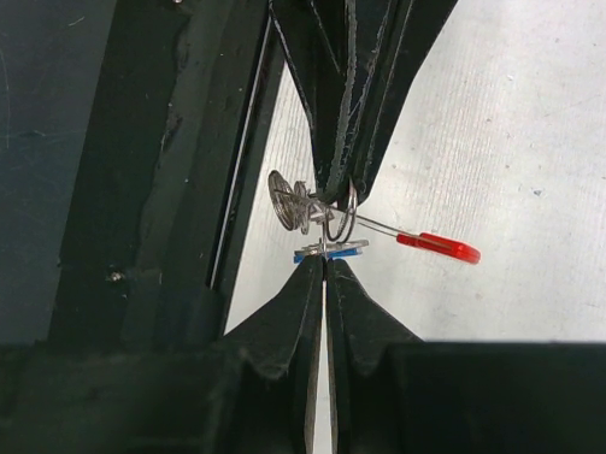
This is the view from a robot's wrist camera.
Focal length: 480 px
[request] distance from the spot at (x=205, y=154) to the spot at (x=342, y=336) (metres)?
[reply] 0.345 metres.
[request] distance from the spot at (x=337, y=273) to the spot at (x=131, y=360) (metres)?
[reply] 0.095 metres.
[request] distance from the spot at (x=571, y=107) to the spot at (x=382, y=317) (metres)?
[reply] 0.347 metres.
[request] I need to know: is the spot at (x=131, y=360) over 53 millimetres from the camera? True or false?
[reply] False.
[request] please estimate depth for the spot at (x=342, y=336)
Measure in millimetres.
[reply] 86 millimetres.
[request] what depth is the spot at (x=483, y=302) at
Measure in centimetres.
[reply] 36.8 centimetres.
